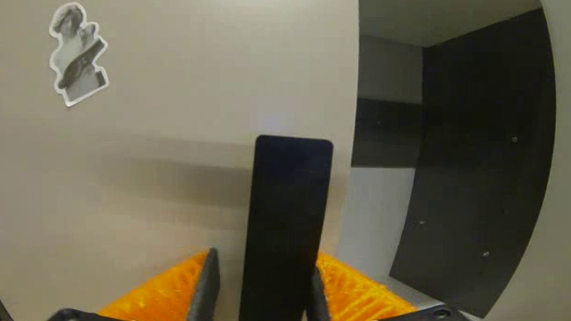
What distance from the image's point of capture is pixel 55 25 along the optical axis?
0.347 ft

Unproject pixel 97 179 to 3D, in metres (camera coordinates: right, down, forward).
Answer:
(-0.091, 0.013, 0.125)

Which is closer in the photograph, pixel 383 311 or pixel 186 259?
pixel 383 311

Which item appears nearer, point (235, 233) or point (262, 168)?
point (262, 168)

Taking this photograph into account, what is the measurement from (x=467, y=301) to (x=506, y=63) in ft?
1.100

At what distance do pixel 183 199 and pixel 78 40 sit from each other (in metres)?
0.107

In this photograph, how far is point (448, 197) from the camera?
14.90 inches

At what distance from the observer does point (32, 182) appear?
11.8cm

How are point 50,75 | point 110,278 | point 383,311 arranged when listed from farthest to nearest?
point 110,278
point 50,75
point 383,311

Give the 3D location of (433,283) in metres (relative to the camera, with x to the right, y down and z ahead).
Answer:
(0.229, 0.222, 0.384)

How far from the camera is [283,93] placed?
13.3 centimetres

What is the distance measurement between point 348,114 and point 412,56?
37.5 centimetres

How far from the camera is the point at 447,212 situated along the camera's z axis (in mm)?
377

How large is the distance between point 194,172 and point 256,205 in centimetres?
4.2

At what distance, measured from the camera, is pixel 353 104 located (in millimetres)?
139

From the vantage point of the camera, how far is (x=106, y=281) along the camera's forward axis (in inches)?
5.28

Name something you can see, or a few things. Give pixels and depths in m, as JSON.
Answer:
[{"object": "dark side panel", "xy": [479, 156], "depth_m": 0.320}, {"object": "tall black handle", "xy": [283, 230], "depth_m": 0.110}]

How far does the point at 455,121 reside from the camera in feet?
1.201
